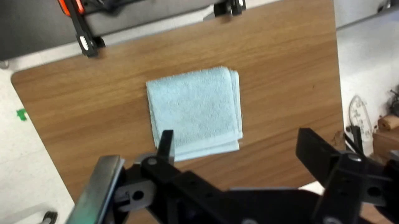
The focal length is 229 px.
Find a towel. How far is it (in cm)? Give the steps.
Pixel: (196, 109)
Endpoints: (150, 122), (240, 106)
Apparent size = √((240 − 150)² + (122 − 106)²) = 91 px
Real size ≈ 18.7 cm
Distance from the camera = focal length × real size / apparent size = 229 × 18.7 / 91 = 47.1 cm
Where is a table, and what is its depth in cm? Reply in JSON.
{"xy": [287, 77], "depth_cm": 48.8}
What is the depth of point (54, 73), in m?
0.40
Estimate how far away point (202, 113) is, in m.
0.47
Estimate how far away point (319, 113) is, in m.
0.53
